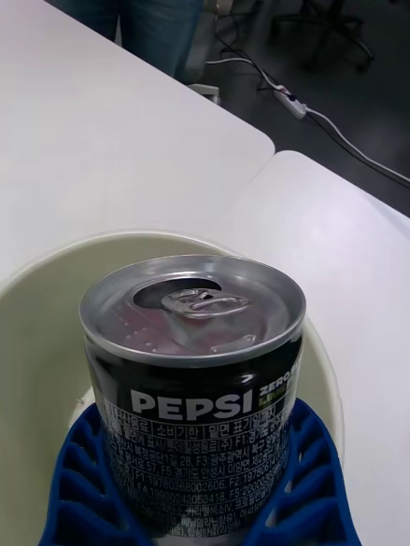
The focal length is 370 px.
### quick q: the point at (140, 56) under 2000 millimetres from the cam?
Yes

### I want to know how far the point at (284, 238) is from the camera. In millimetres, please.
532 millimetres

### What's the distance between the point at (231, 160) and the point at (348, 21)? In millimetres, please.
2349 millimetres

### whats closer to the camera the point at (409, 65) or the point at (44, 506)
The point at (44, 506)

